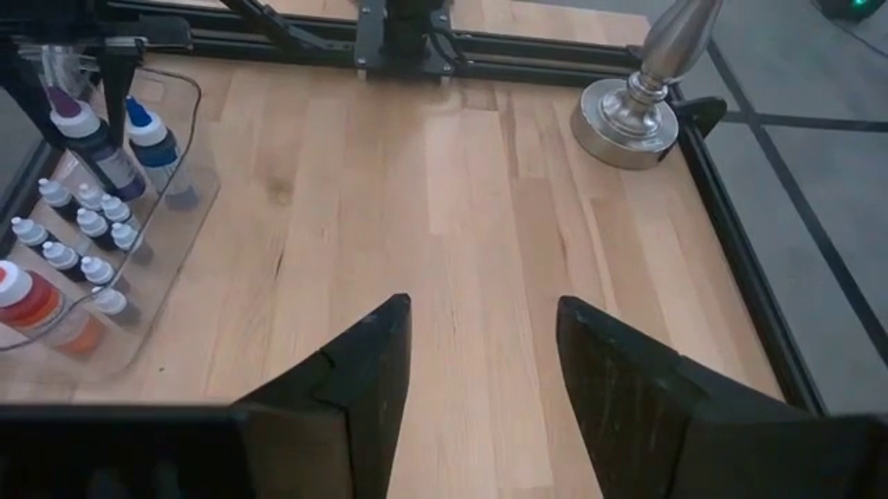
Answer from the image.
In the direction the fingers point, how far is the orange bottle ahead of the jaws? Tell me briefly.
Approx. 6.7in.

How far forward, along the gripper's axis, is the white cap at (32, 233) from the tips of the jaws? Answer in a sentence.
The white cap at (32, 233) is 9.5in ahead.

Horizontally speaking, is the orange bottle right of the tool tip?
No.

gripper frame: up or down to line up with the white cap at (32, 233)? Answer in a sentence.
The gripper should go down.

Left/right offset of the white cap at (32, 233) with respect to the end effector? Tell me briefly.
13.3in left.

